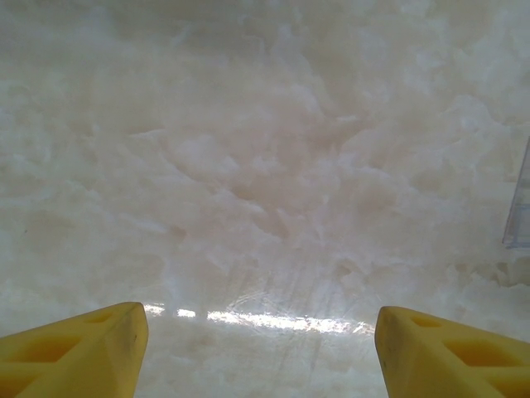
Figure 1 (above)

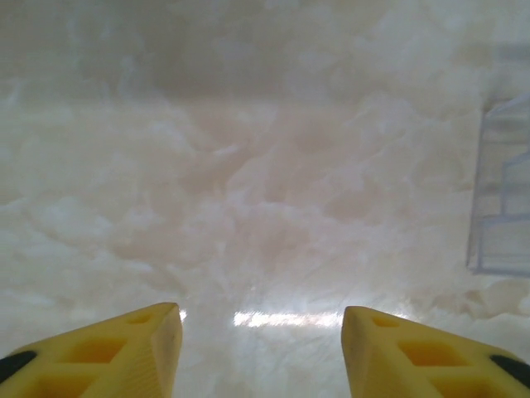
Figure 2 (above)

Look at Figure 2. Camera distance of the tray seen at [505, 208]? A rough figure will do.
Maybe 19 cm.

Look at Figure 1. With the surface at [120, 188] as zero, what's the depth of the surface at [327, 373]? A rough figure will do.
The surface at [327, 373] is farther by 4 cm.

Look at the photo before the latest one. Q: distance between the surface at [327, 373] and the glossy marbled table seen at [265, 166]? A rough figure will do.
Roughly 17 cm in a straight line.

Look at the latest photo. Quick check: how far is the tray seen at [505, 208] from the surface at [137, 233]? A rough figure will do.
About 22 cm, straight-line.

